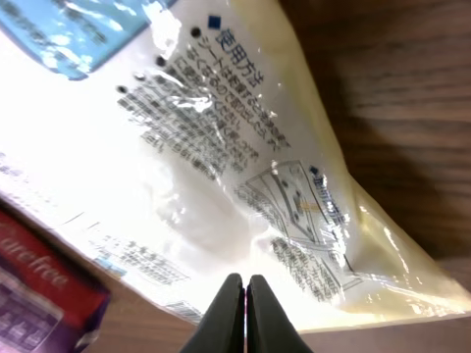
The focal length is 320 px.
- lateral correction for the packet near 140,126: left
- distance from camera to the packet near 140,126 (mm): 83
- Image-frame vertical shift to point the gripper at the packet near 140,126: up
